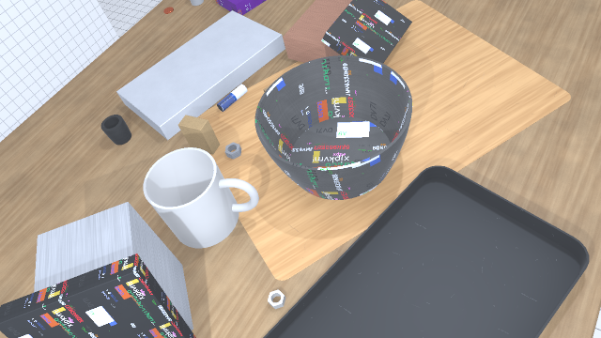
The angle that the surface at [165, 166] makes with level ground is 90 degrees.
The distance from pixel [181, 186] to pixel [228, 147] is 9 centimetres.
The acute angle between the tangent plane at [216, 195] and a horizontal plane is 90 degrees.
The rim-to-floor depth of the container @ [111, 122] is 3 centimetres.
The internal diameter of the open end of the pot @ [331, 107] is 17 centimetres.
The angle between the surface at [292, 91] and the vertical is 12 degrees.
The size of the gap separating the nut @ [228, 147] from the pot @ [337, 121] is 6 centimetres.
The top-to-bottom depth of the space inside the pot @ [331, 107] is 8 centimetres.
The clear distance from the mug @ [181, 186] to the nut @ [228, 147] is 5 centimetres.
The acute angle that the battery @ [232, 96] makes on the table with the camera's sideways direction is 47 degrees.
